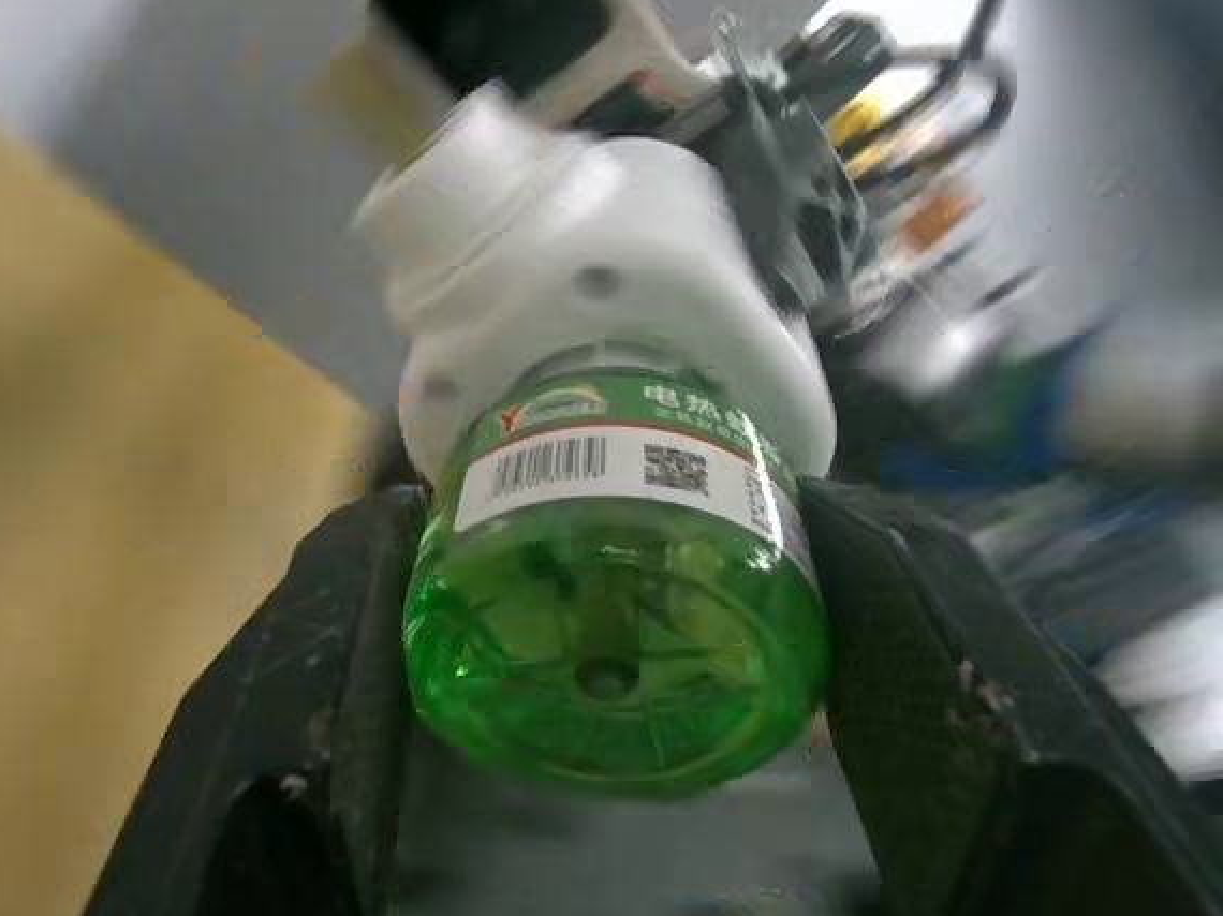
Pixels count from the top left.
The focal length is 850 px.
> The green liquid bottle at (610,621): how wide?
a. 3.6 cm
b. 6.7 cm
a. 3.6 cm
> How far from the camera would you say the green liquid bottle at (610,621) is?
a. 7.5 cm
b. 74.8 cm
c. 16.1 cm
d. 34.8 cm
a. 7.5 cm
